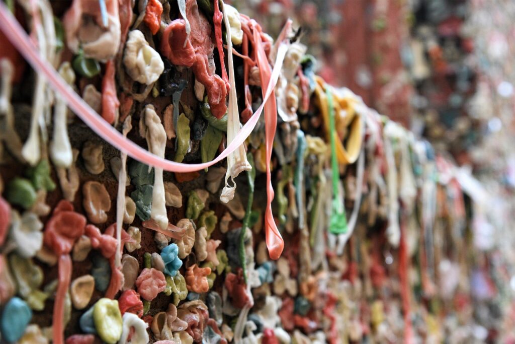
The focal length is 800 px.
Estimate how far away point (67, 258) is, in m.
0.457
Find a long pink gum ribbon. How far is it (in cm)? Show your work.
Pixel: (270, 134)
Opposite edges: (255, 25), (274, 258)
Size in pixels = sqrt((274 - 255)^2 + (258 - 25)^2) = 234 px
Actual size: about 16.9 cm
Depth = focal length * actual size / size in pixels = 800 * 16.9 / 234 = 57.8 cm
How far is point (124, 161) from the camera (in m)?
0.492
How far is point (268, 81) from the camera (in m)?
0.579
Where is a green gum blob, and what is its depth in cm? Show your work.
Pixel: (182, 137)
Opposite edges: (180, 162), (184, 114)
Size in pixels = sqrt((184 - 180)^2 + (162 - 114)^2) = 48 px
Actual size: about 3.2 cm
Depth = focal length * actual size / size in pixels = 800 * 3.2 / 48 = 53.3 cm
